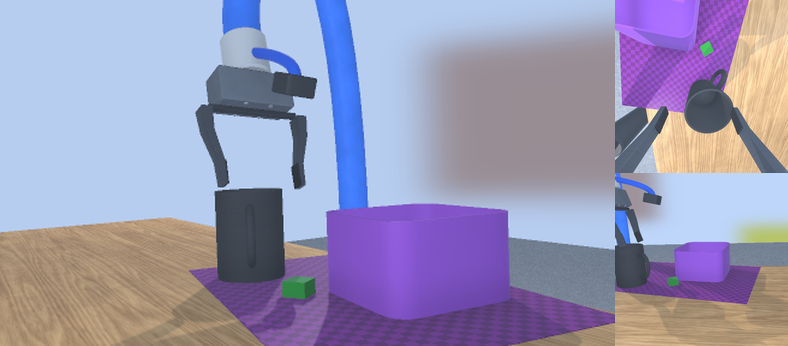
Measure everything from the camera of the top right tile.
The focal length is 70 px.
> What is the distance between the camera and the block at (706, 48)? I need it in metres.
approximately 0.18 m
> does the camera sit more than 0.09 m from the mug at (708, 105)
yes
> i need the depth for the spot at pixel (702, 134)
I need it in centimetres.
approximately 25 cm
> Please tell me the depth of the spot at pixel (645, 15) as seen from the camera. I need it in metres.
approximately 0.16 m
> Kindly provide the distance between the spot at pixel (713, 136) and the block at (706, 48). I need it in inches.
approximately 11 in
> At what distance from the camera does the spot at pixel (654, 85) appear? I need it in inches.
approximately 8 in
